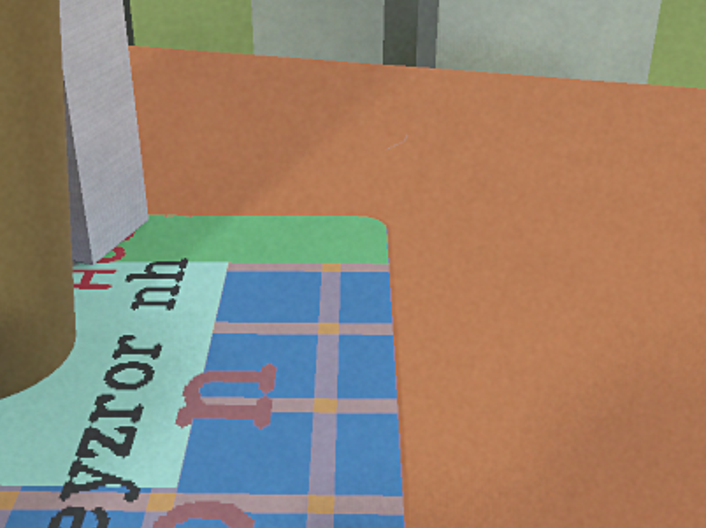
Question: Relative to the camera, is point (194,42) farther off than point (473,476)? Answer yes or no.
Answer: yes

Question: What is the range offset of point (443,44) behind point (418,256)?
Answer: 83.3 cm

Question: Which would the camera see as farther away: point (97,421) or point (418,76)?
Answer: point (418,76)

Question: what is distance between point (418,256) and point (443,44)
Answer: 87.3 cm

